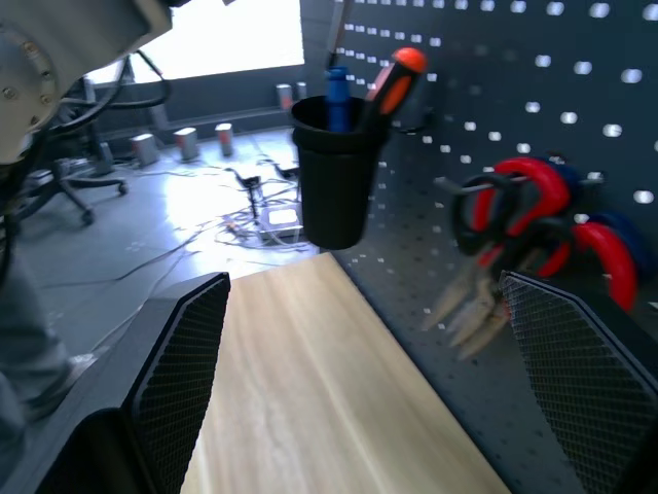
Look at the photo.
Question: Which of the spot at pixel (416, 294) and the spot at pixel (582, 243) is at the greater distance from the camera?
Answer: the spot at pixel (416, 294)

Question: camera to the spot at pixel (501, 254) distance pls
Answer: 225 millimetres

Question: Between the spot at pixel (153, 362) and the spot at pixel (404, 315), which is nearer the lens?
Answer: the spot at pixel (153, 362)

